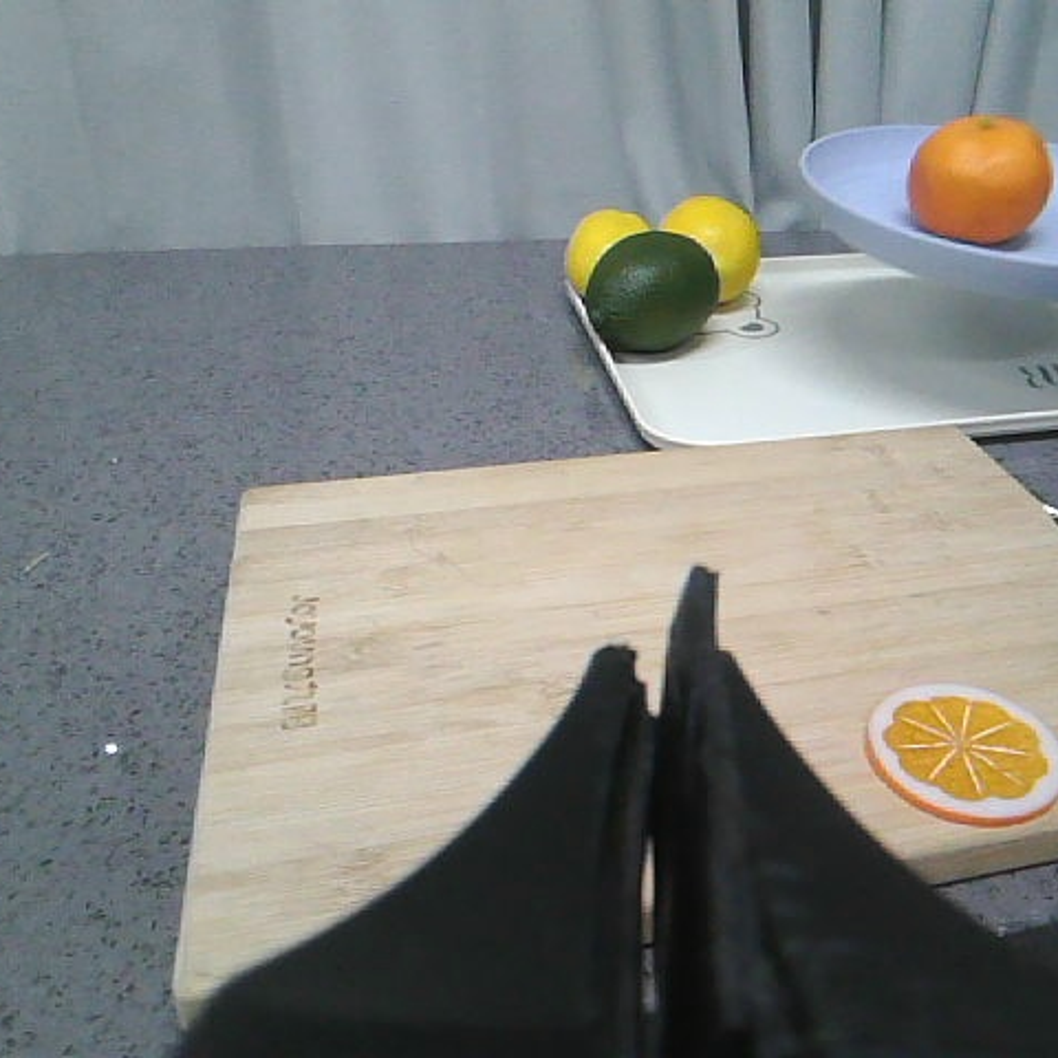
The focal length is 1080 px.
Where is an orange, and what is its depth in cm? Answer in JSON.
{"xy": [984, 170], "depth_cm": 55.4}
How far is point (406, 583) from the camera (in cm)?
39.7
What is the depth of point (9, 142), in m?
0.707
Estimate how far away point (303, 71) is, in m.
0.732
